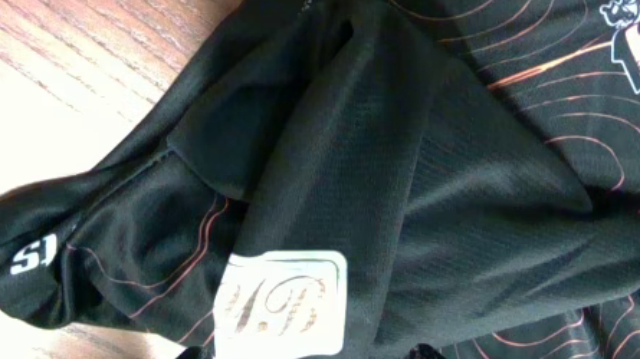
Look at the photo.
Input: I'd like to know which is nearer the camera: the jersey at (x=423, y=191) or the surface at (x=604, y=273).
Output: The nearer one is the jersey at (x=423, y=191).
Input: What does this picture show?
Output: A crumpled black garment with thin orange and grey curved lines and white printed patches lies on a light wooden surface.
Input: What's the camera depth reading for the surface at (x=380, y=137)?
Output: Approximately 142 mm.
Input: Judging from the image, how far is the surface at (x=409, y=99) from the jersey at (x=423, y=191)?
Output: They're about 36 mm apart.
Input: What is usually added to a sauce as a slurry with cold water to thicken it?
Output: Cornstarch
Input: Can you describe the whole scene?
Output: A dark, shiny piece of clothing is bunched up and folded over itself on a pale wood-grained surface. Wavy orange lines run across parts of the fabric, and there is a white patch with ornate lettering near the bottom. Bright light washes out part of the wood on the left, and a bit of a white-outlined graphic shows in the upper right corner.
